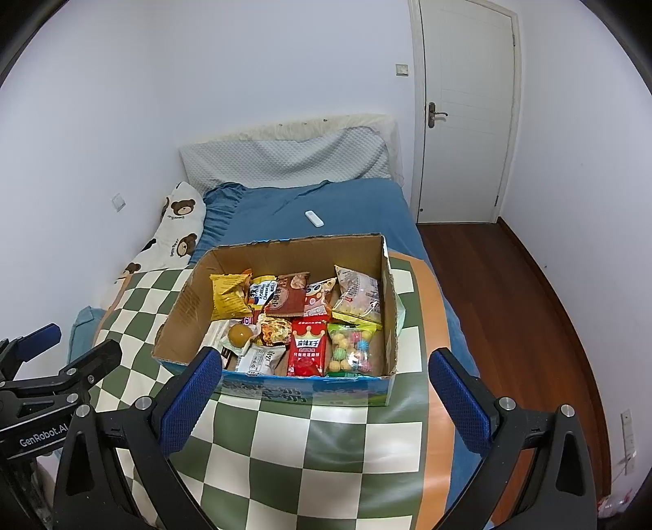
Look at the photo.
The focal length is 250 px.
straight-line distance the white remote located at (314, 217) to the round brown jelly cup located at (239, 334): 1.07 m
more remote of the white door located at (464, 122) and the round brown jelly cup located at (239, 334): The white door
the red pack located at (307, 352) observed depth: 0.37 m
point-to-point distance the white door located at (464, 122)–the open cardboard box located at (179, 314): 1.99 m
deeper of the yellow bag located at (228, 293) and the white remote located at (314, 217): The white remote
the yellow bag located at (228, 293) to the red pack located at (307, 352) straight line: 0.17 m
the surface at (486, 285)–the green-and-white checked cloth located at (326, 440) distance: 1.63 m
